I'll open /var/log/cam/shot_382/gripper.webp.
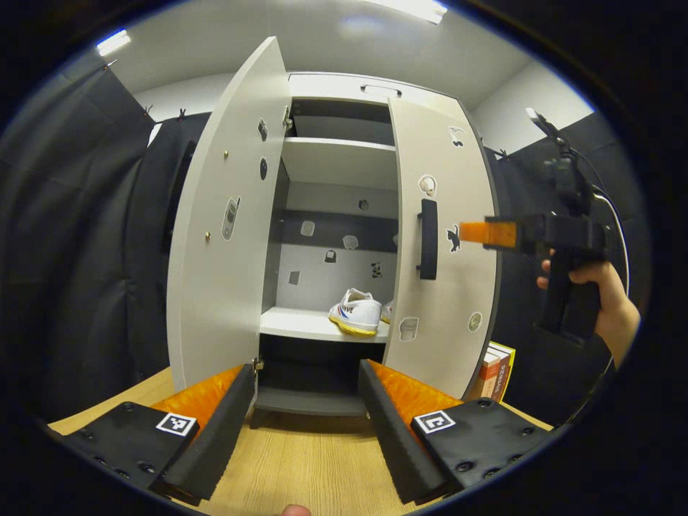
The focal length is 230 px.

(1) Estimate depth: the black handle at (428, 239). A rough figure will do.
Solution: approximately 40 cm
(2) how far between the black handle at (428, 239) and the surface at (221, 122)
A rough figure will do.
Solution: approximately 37 cm
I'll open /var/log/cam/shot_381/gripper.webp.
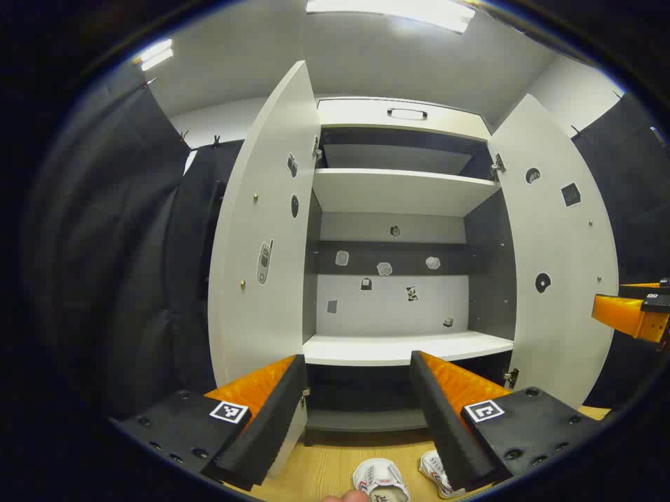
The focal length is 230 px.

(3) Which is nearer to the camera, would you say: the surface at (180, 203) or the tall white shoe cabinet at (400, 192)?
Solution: the tall white shoe cabinet at (400, 192)
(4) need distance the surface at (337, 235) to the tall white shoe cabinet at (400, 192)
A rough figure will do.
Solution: approximately 26 cm
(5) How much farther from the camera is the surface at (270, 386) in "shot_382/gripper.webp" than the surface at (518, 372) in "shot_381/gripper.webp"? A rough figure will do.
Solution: 24 cm
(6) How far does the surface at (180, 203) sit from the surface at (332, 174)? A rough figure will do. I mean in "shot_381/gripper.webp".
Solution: approximately 92 cm
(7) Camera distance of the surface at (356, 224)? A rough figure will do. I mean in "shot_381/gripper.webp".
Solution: approximately 74 cm
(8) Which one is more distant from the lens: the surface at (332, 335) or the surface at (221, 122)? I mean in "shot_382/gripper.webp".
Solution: the surface at (332, 335)
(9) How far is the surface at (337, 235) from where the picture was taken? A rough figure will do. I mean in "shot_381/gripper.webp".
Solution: approximately 74 cm
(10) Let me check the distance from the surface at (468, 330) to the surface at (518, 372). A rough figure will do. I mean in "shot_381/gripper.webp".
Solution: approximately 32 cm
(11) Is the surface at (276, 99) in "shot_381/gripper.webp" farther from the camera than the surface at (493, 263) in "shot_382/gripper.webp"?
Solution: no
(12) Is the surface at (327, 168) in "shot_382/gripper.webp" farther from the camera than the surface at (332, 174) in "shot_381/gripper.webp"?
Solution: yes
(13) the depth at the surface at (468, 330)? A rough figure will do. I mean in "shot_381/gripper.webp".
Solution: approximately 61 cm
